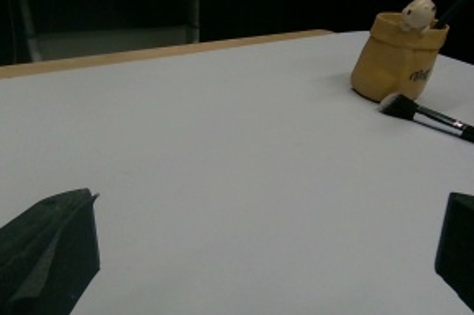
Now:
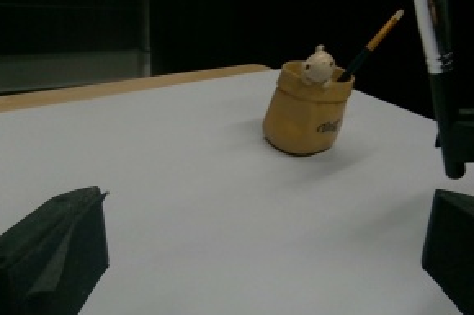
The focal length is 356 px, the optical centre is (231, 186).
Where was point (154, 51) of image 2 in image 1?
[202, 26]
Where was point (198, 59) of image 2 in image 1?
[246, 33]
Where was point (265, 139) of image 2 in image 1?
[353, 90]
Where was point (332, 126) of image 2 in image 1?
[423, 75]
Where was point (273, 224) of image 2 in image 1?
[378, 158]
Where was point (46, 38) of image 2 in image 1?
[101, 14]
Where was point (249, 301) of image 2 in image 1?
[371, 213]
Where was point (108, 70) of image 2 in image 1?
[158, 46]
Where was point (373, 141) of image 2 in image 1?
[458, 94]
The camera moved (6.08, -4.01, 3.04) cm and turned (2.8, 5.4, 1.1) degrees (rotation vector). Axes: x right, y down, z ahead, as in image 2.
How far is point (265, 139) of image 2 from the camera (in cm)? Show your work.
Match in image 1: (353, 90)
Lens distortion: small
With the camera's turn undone = (353, 90) rotated by (-2.8, -5.4, -1.1) degrees = (314, 109)
Shift in x = 314 − 265 = 49 px
Pixels from centre = 314 − 231 = 83 px
Depth = (focal length × move right − pixels from centre × move ahead) / shift = (356 × 6.08 − 83 × 3.04) / 49 = (2164.48 − 252.32) / 49 = 1912.16 / 49 = 39.0 cm
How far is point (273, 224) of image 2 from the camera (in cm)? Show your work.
Match in image 1: (378, 158)
Lens distortion: small
With the camera's turn undone = (378, 158) rotated by (-2.8, -5.4, -1.1) degrees = (339, 174)
Shift in x = 339 − 273 = 66 px
Pixels from centre = 339 − 231 = 108 px
Depth = (focal length × move right − pixels from centre × move ahead) / shift = (356 × 6.08 − 108 × 3.04) / 66 = (2164.48 − 328.32) / 66 = 1836.16 / 66 = 27.8 cm
